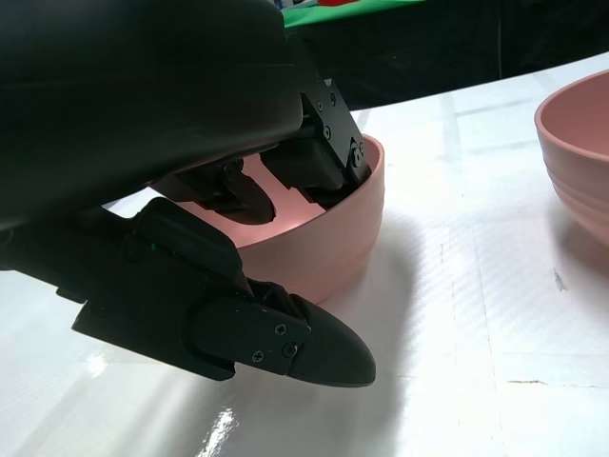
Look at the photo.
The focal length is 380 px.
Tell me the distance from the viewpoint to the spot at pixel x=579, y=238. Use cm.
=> In this image, the depth of the spot at pixel x=579, y=238 is roughly 17.0cm.
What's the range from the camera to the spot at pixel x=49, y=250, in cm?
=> The spot at pixel x=49, y=250 has a depth from the camera of 6.8cm.
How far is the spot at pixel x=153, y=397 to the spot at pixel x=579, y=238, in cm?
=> The estimated distance from the spot at pixel x=579, y=238 to the spot at pixel x=153, y=397 is 20.1cm.
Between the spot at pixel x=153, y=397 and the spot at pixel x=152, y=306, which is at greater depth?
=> Of the spot at pixel x=153, y=397 and the spot at pixel x=152, y=306, the one sitting further away is the spot at pixel x=153, y=397.
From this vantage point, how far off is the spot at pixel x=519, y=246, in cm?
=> The camera sees the spot at pixel x=519, y=246 at a depth of 17.8cm.
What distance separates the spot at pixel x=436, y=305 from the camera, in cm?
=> The distance between the lens and the spot at pixel x=436, y=305 is 15.9cm.
